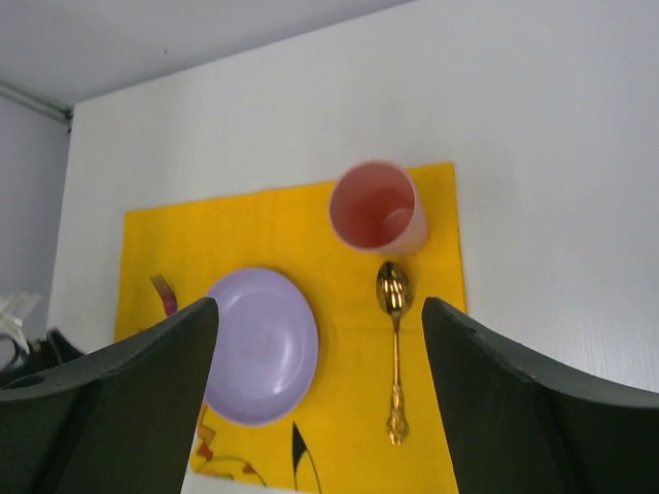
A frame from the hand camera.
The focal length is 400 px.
What's the as-the-crow-flies distance from pixel (357, 341) to pixel (349, 143)? Use cm.
25.8 centimetres.

How far from the camera would you say pixel (349, 143) is? Use cm.
54.0 centimetres.

Tell me the distance from the camera to pixel (257, 443). Use cm.
51.9 centimetres.

Pixel (576, 322) — depth? Use cm.
40.1 centimetres.

Please determine how far apart pixel (485, 344) and pixel (54, 394) are. Use cm.
9.0 centimetres.

Depth reading at pixel (54, 394)? Use cm.
6.4 centimetres.

Quick one: pixel (357, 341) or pixel (485, 344), which is farther out from the camera?
Pixel (357, 341).

